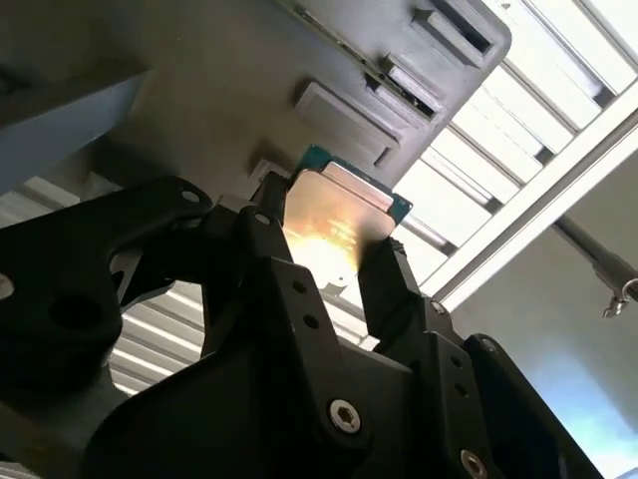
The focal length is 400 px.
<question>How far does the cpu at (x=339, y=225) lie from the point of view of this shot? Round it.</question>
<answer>14 cm</answer>
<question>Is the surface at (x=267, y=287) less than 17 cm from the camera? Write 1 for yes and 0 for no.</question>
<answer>1</answer>
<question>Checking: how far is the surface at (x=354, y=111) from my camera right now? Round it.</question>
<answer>20 cm</answer>
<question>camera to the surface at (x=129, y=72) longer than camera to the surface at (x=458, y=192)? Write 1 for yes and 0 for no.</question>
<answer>0</answer>
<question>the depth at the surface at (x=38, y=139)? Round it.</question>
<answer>12 cm</answer>
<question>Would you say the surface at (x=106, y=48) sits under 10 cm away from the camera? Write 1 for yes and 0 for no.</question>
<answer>0</answer>
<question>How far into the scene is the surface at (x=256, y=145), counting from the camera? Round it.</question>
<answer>22 cm</answer>
